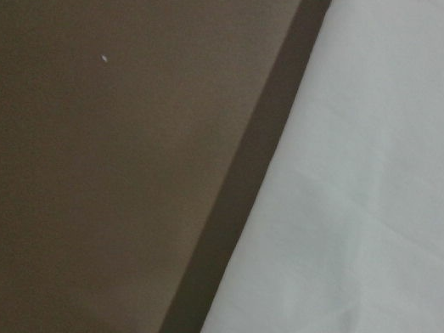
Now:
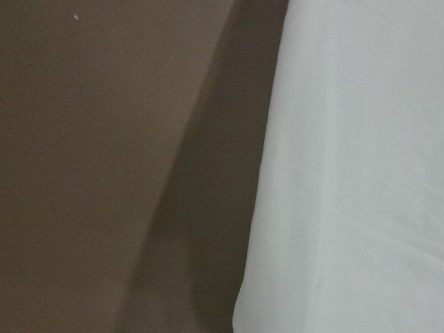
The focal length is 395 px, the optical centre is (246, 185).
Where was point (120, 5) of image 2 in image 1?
[156, 44]
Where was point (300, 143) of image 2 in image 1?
[350, 198]
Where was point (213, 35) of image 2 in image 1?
[259, 78]
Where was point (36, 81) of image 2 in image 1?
[57, 135]
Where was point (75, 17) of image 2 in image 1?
[104, 58]
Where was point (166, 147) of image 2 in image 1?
[204, 206]
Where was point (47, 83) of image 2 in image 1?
[70, 136]
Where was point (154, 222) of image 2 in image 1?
[189, 292]
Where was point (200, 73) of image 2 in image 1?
[244, 121]
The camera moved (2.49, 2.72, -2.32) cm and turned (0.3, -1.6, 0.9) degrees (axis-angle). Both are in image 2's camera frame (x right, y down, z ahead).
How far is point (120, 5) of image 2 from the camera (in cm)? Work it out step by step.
Same point in image 1: (156, 44)
Lens distortion: small
Without the rotation = (156, 44) rotated by (-0.3, 1.6, -0.9) degrees = (166, 48)
Shift in x = 166 - 120 = 46 px
Pixels from centre = 166 - 246 = -80 px
Depth = (focal length * move right - pixels from centre * move ahead) / shift = (395 * 2.49 - (-80) * (-2.32)) / 46 = (983.55 - 185.6) / 46 = 797.95 / 46 = 17.3 cm
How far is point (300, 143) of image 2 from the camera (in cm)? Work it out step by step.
Same point in image 1: (350, 198)
Lens distortion: small
Without the rotation = (350, 198) rotated by (-0.3, 1.6, -0.9) degrees = (362, 198)
Shift in x = 362 - 300 = 62 px
Pixels from centre = 362 - 246 = 116 px
Depth = (focal length * move right - pixels from centre * move ahead) / shift = (395 * 2.49 - 116 * (-2.32)) / 62 = (983.55 - (-269.12)) / 62 = 1252.67 / 62 = 20.2 cm
